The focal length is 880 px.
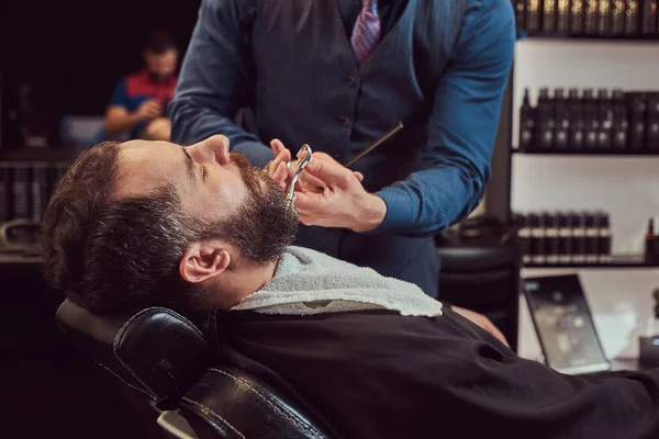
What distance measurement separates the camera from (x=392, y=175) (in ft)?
6.72

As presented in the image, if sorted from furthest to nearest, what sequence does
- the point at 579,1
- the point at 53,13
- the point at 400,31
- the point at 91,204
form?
the point at 53,13 → the point at 579,1 → the point at 400,31 → the point at 91,204

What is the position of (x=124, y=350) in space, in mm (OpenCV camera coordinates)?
(-261, 167, 1123)

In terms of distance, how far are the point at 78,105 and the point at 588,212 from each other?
5.13 m

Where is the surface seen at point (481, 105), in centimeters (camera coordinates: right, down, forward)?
(35, -26, 202)

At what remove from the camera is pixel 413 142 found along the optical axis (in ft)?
6.73

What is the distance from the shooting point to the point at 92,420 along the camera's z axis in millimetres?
3072

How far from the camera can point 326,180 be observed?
161cm

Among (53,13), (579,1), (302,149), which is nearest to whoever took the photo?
(302,149)

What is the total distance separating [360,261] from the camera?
2.01 meters

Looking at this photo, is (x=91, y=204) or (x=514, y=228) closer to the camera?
(x=91, y=204)

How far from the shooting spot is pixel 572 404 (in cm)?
124

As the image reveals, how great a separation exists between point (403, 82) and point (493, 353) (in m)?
0.82

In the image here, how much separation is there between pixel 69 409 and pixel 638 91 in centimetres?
331

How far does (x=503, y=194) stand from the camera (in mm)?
4602

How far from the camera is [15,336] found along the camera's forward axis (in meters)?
3.11

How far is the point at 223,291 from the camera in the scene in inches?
55.6

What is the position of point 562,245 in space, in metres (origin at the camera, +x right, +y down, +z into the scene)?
(1.21, 0.13, 4.58)

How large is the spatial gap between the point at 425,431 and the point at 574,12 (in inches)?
148

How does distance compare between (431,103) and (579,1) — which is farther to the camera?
(579,1)

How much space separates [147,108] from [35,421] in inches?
109

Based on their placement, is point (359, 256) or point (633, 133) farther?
point (633, 133)

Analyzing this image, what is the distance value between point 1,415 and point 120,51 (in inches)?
217
